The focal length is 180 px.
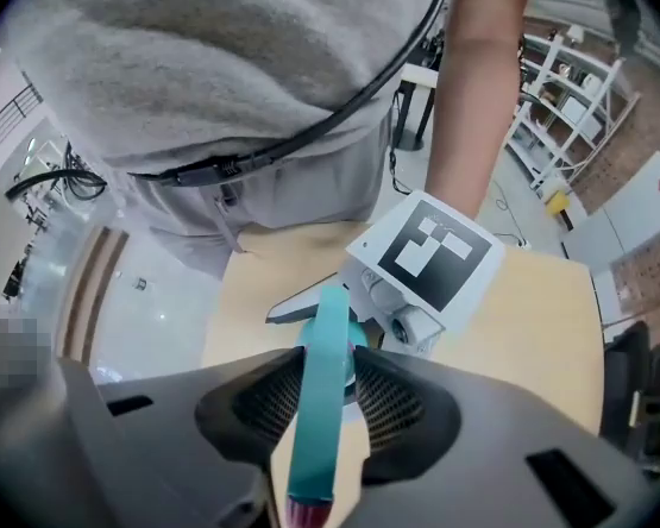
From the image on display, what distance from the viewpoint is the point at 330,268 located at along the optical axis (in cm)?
33.8

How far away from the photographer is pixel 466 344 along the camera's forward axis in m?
0.247

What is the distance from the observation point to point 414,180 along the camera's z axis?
144.2 centimetres

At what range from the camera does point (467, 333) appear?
254 millimetres

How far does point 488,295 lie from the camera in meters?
0.273

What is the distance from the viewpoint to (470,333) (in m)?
0.253

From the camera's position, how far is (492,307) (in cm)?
26.3
